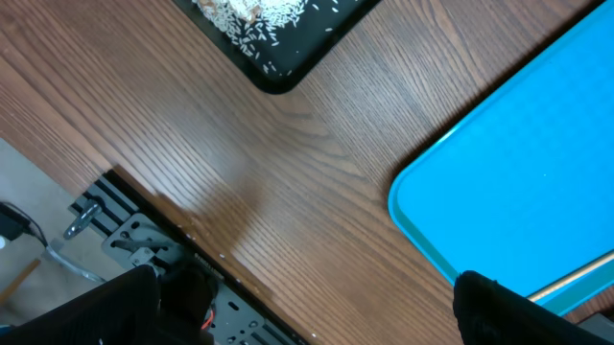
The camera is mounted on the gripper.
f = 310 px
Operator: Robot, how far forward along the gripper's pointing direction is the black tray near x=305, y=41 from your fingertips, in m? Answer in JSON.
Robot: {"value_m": 0.256}
